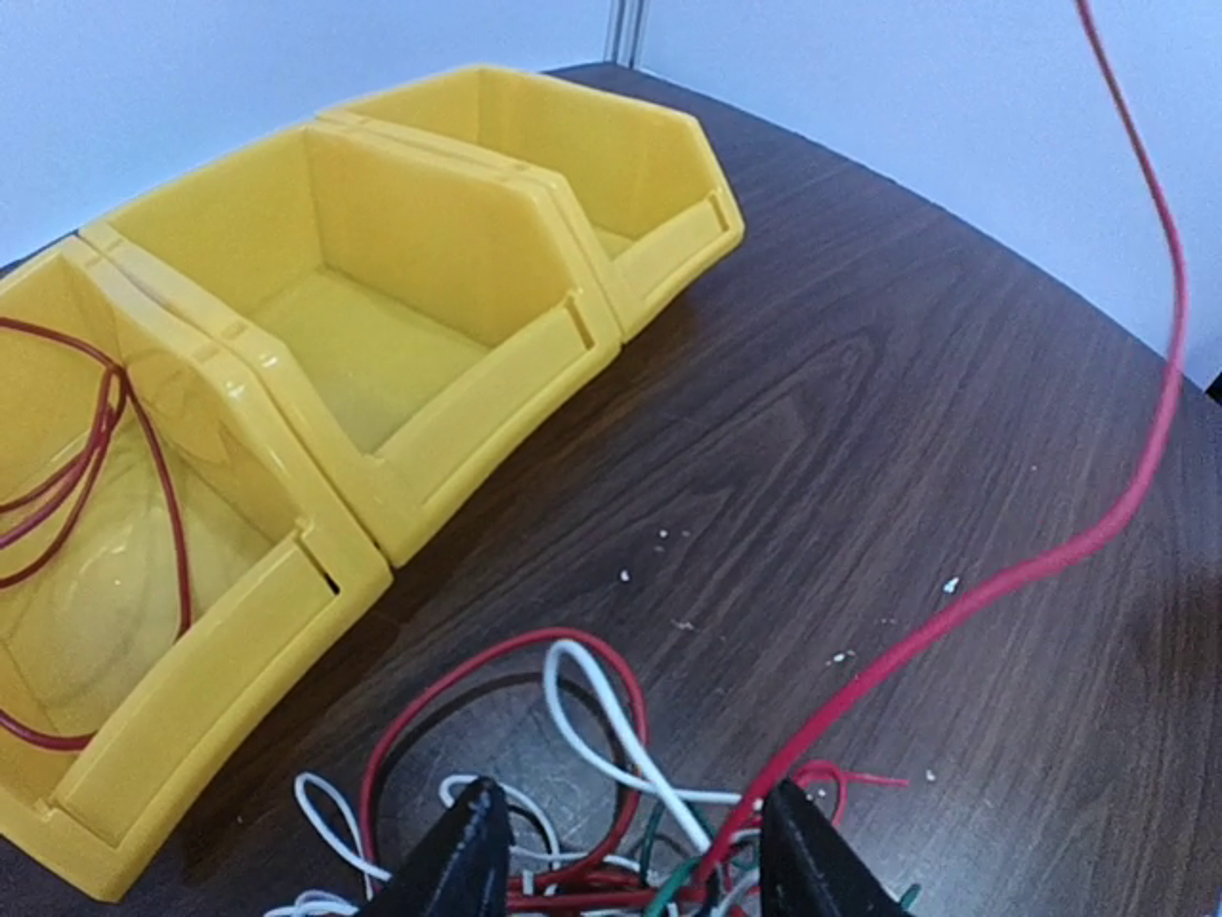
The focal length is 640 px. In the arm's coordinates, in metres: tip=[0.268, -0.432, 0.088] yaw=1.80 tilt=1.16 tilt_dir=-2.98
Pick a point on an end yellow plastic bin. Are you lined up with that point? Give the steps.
End yellow plastic bin: pixel (287, 568)
Where the gripper would land if lowered straight down: (596, 866)
Error right in the picture ≈ -0.082 m
Error up in the picture ≈ 0.055 m
Picture right, in the arm's axes = (cos(yaw), sin(yaw)) = (cos(1.80), sin(1.80)) = (-0.227, 0.974)
Picture up, in the arm's axes = (-sin(yaw), cos(yaw)) = (-0.974, -0.227)
Move = error right × picture right + error up × picture up = -0.082 × (-0.227, 0.974) + 0.055 × (-0.974, -0.227) = (-0.035, -0.092) m
Goal = tip + move = (0.268, -0.432) + (-0.035, -0.092) = (0.233, -0.524) m
Distance to move = √((-0.035)² + (-0.092)²) = 0.098 m
Lined up (within 0.02 m)? 0.098 ≥ 0.02, so no
